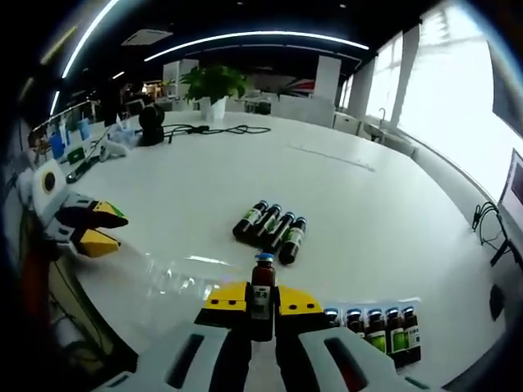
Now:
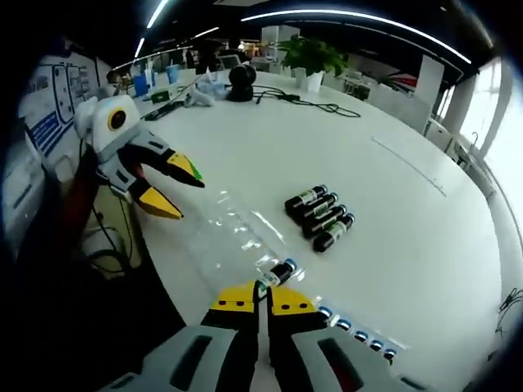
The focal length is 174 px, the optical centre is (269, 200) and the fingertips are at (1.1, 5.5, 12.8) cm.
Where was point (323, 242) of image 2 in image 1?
[289, 252]
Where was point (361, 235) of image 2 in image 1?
[318, 232]
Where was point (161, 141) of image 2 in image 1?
[86, 197]
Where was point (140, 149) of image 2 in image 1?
[72, 209]
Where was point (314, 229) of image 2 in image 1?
[274, 244]
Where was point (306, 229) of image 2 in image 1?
[266, 247]
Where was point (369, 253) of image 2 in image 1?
[334, 245]
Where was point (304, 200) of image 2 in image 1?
[250, 221]
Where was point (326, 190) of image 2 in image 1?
[267, 205]
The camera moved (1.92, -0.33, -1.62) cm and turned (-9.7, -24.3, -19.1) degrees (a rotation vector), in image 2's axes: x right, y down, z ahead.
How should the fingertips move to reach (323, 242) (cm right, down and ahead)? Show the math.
Same point in image 1: (289, 252)
Lens distortion: too large to triangulate
Depth by eye ≈ 18.2 cm
Right of the camera ≈ 6.1 cm
Down from the camera ≈ 4.6 cm
From the fingertips = (right, down, depth) - fingertips = (6.1, 4.6, 18.2) - (1.1, 5.5, 12.8) = (5.0, -0.9, 5.4) cm
Between the fingers? no
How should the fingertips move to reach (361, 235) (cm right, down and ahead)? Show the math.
Same point in image 1: (318, 232)
Lens distortion: too large to triangulate
Depth by eye ≈ 20.6 cm
Right of the camera ≈ 12.3 cm
Down from the camera ≈ 4.7 cm
From the fingertips = (right, down, depth) - fingertips = (12.3, 4.7, 20.6) - (1.1, 5.5, 12.8) = (11.2, -0.8, 7.8) cm
Between the fingers? no
